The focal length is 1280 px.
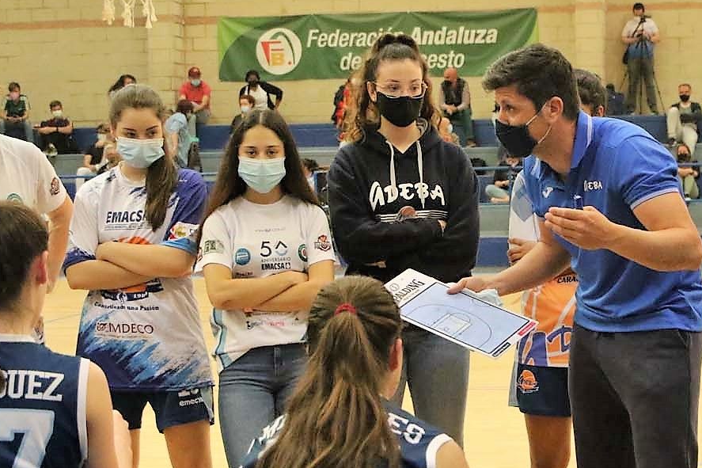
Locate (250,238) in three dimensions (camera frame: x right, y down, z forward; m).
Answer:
(-0.32, 0.02, 4.20)

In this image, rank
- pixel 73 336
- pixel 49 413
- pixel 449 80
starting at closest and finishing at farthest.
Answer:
pixel 49 413 → pixel 73 336 → pixel 449 80

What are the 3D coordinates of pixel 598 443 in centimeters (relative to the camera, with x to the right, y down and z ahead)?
(73, 62, 371)

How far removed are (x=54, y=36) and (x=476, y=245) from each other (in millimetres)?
18093

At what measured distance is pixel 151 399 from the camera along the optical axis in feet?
14.3

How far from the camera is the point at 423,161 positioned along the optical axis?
438 centimetres

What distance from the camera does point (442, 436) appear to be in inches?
92.5

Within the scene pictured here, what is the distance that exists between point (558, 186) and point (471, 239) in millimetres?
666

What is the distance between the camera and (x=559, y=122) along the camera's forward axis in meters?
3.59

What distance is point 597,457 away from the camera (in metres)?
3.71

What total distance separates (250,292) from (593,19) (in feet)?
53.8

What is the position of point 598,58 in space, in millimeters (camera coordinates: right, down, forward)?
(3796, -2686, 19597)

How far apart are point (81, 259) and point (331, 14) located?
1655 centimetres

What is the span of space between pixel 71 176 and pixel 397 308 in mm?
16808

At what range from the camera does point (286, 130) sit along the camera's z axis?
418 centimetres

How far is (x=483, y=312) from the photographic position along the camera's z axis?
148 inches

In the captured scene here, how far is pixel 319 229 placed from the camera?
4293mm

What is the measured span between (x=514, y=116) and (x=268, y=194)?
105 centimetres

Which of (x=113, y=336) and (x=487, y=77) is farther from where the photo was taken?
(x=113, y=336)

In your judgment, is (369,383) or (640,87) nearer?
(369,383)

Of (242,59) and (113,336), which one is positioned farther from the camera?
(242,59)

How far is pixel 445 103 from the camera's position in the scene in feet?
60.1

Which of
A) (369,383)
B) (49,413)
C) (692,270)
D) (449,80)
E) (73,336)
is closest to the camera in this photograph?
(369,383)
